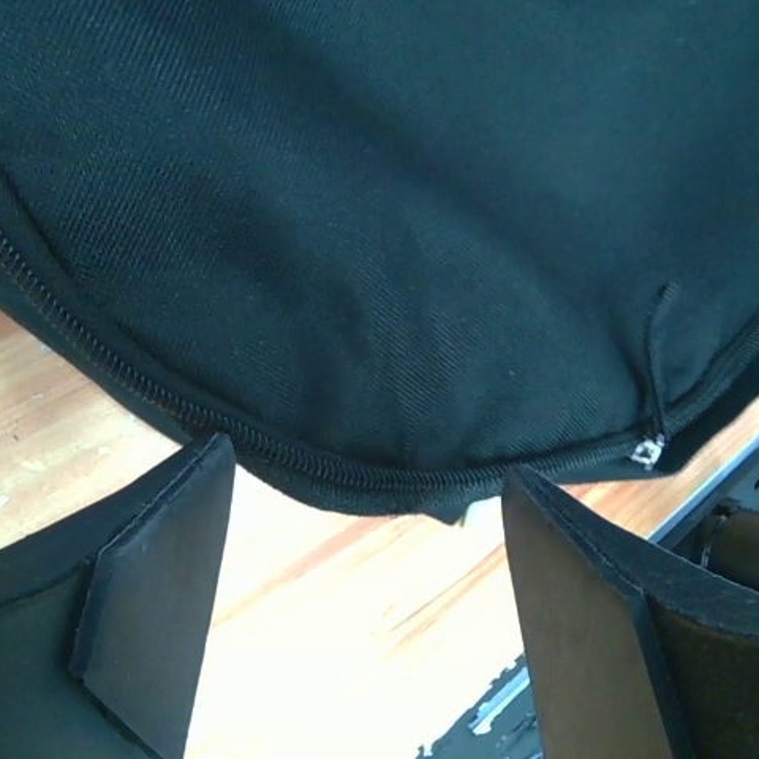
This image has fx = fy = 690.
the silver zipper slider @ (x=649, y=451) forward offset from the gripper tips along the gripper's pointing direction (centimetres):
3
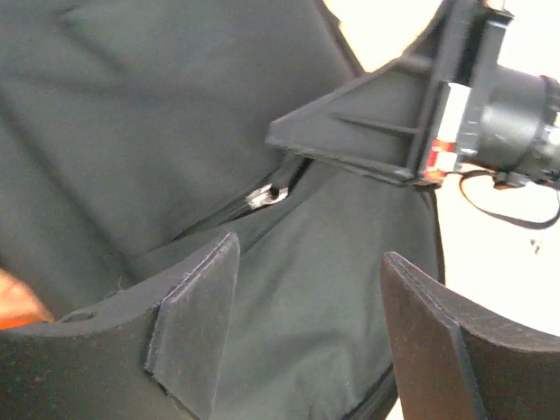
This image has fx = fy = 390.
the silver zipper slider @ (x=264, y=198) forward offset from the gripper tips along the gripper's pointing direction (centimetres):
7
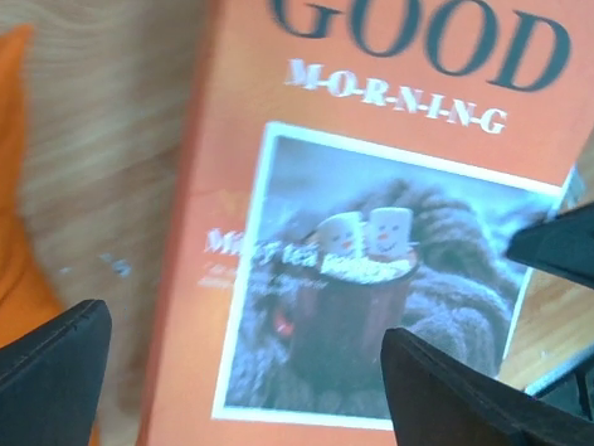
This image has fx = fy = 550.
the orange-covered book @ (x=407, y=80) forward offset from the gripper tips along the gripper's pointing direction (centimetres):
12
